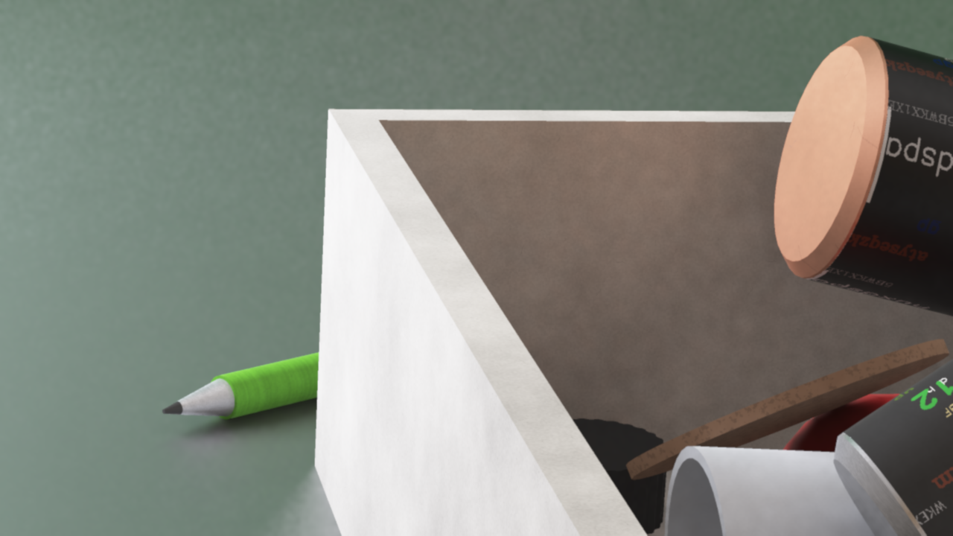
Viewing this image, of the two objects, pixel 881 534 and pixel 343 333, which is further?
pixel 343 333

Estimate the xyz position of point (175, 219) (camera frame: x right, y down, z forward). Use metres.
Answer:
(-0.127, -0.020, 1.224)

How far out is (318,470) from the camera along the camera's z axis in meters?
0.946

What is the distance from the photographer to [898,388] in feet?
3.184

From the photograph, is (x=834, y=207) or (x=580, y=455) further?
(x=834, y=207)

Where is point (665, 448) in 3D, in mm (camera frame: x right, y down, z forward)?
(49, 46, 748)

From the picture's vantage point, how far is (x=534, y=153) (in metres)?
0.922

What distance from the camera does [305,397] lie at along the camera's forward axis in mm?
1008

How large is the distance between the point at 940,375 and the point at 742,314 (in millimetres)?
279

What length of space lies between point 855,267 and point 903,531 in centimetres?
20.1

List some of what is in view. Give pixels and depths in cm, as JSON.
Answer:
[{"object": "coaster", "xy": [794, 406], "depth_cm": 73.6}]

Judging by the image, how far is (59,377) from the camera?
1.025 m

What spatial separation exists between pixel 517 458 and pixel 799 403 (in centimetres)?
11.7

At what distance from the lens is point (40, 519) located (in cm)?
89.6

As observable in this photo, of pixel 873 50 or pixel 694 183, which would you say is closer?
pixel 873 50

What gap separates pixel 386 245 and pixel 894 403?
0.187 m

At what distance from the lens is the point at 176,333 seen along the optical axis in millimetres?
1079

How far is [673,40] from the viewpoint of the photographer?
5.325 feet
